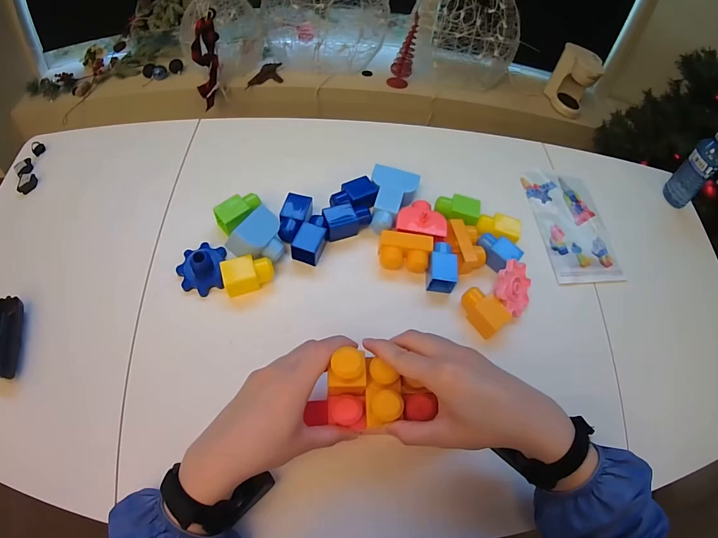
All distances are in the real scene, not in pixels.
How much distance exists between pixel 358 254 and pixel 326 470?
0.255 m

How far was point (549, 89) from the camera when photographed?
51.32 inches

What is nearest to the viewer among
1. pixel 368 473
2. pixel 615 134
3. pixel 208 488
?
pixel 208 488

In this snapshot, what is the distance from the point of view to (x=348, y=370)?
0.301 meters

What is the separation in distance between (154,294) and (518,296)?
0.431 m

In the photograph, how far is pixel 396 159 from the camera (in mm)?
548

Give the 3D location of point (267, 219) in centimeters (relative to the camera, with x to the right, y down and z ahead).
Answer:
(-10.8, -5.8, 45.8)

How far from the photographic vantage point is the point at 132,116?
1.074 meters

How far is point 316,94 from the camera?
122.1 centimetres

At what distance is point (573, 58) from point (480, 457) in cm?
137.5

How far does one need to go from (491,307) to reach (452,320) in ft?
0.161

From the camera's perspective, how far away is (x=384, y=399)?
1.003ft

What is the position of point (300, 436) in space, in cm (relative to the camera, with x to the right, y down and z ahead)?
(-4.5, 12.9, 28.4)

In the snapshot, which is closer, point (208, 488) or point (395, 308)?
point (208, 488)

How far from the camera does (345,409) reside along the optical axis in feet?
1.057

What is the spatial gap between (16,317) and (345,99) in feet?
3.769

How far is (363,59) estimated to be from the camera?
1.218m

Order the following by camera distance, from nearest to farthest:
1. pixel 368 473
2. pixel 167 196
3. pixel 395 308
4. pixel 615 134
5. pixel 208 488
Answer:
pixel 208 488, pixel 368 473, pixel 395 308, pixel 167 196, pixel 615 134

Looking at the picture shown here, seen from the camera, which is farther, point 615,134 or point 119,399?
point 615,134

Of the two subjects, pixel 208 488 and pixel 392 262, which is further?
pixel 392 262

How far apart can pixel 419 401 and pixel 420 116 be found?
1.173 m

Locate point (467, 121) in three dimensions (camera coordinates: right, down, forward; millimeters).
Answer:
(384, -525, 1304)

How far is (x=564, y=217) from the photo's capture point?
541 millimetres
